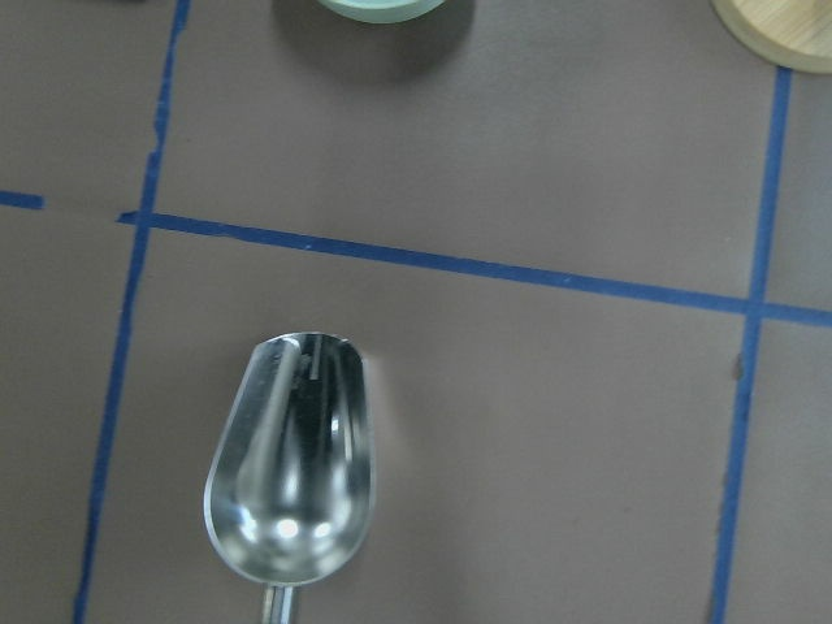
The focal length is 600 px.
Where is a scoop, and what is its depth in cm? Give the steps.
Pixel: (293, 455)
Edges: (207, 477), (375, 477)
Span in pixels = 375 - 207 = 168 px
Physical span ~ 10.1 cm
Distance from the camera = focal length * physical span / span in pixels = 600 * 10.1 / 168 = 36.1 cm
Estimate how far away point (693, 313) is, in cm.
38.4
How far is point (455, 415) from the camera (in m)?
0.389
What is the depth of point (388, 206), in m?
0.397
